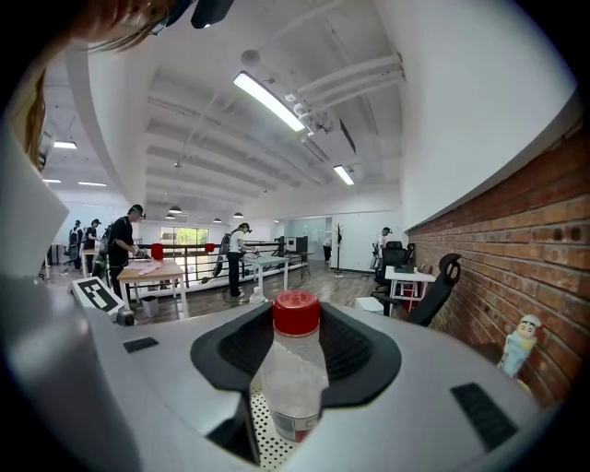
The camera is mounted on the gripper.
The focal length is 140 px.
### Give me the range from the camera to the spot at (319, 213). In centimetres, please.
It's about 546.3cm away.

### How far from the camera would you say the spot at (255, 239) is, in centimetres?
569.7cm from the camera.

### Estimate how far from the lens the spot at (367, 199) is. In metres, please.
Roughly 4.460m.

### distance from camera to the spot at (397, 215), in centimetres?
Depth: 387.4cm.

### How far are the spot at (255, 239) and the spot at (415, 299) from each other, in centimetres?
Best guess: 546.7cm.

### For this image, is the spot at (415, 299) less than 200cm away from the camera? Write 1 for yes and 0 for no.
1

